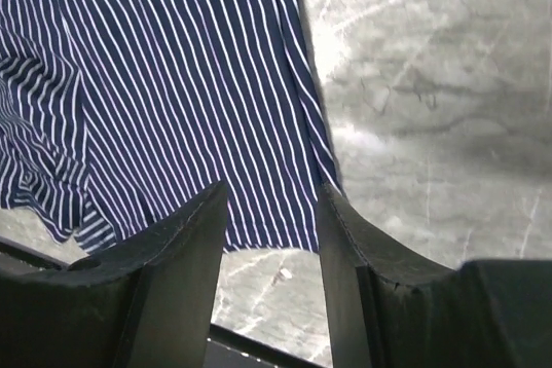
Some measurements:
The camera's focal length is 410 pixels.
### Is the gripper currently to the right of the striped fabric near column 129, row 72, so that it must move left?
Yes

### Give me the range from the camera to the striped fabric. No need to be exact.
9 inches

